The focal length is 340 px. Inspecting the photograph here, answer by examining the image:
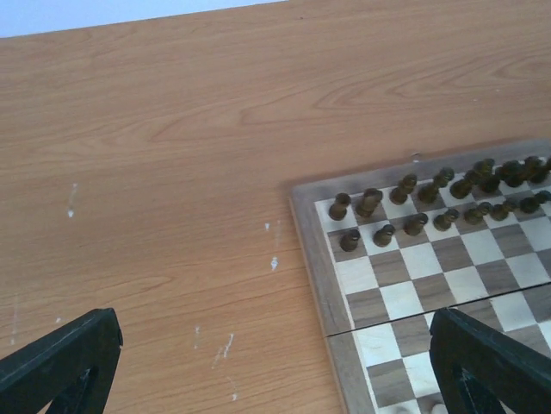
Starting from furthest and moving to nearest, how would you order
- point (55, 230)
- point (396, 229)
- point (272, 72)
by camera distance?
point (272, 72), point (55, 230), point (396, 229)

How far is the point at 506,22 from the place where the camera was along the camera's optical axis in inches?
18.47

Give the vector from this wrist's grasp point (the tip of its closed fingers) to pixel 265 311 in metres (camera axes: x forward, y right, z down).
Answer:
(0.216, -0.007, 0.061)

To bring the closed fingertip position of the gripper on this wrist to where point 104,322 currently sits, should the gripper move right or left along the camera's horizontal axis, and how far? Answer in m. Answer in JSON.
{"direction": "left", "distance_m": 0.045}

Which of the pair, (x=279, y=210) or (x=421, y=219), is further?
(x=279, y=210)

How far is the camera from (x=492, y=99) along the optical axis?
414 mm

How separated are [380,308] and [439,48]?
365 millimetres

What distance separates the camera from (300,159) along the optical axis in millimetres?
377

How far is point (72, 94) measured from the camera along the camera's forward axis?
415 millimetres

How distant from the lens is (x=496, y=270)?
0.301m

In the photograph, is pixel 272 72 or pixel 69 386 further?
pixel 272 72

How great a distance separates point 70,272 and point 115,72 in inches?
10.15

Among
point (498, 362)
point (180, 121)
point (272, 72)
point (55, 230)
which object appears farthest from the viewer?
point (272, 72)

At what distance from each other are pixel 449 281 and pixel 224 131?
28.0cm

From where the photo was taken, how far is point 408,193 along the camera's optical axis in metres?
0.313

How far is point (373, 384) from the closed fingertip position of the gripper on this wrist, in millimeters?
214

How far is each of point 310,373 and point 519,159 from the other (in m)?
0.304

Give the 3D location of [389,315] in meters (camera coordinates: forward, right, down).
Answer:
(0.285, 0.100, 0.091)

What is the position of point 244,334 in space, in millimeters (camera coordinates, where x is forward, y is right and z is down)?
(303, -25, 113)

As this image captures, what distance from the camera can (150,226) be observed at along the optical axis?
345 millimetres

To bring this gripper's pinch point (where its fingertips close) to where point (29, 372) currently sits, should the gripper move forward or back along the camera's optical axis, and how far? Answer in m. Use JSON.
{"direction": "back", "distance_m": 0.033}

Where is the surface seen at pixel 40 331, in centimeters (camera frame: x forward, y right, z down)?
(30.3, -21.1, 11.2)

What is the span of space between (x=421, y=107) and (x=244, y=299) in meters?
0.309

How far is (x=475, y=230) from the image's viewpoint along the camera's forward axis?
12.48 inches

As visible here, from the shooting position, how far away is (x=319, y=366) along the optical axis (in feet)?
0.959

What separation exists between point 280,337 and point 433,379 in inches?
5.05

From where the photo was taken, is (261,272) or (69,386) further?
(261,272)
